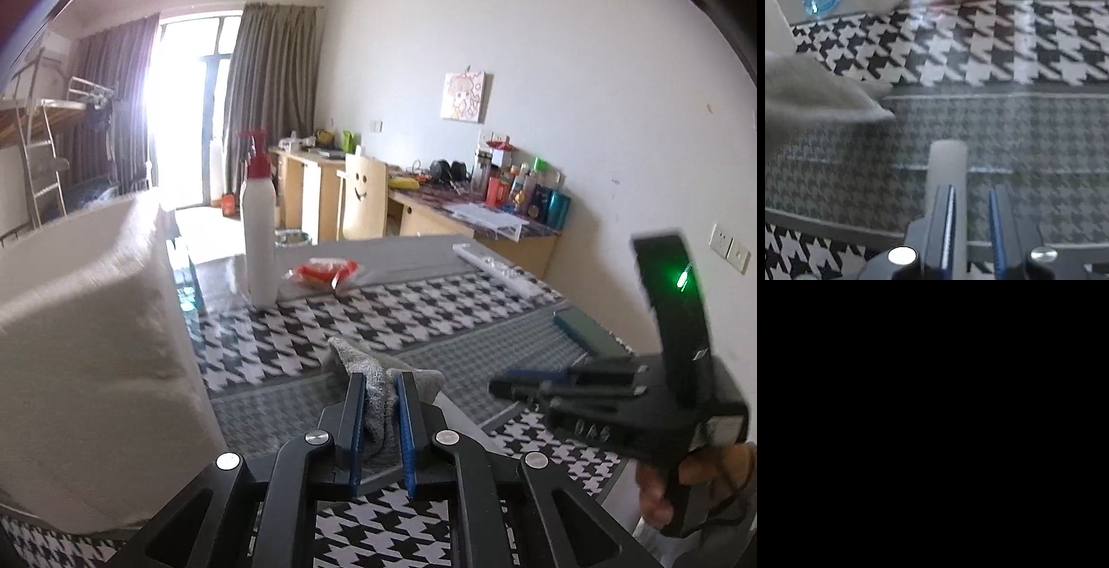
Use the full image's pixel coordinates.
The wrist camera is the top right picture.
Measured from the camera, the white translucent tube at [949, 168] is 0.192 m away.
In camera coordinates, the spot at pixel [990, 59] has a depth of 0.244 m.
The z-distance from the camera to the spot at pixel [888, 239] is 0.177 m.
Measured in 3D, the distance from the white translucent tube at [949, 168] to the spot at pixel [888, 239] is 0.056 m.
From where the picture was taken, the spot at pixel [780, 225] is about 0.198 m away.
